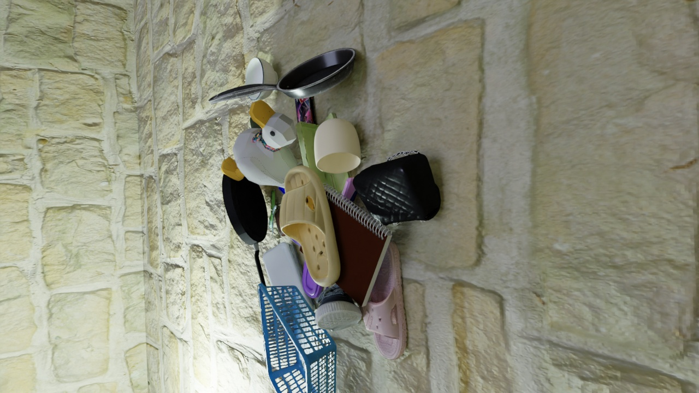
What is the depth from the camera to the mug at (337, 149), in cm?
109.1
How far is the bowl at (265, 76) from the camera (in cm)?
140.7
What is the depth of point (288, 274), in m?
1.269
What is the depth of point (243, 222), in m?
1.355
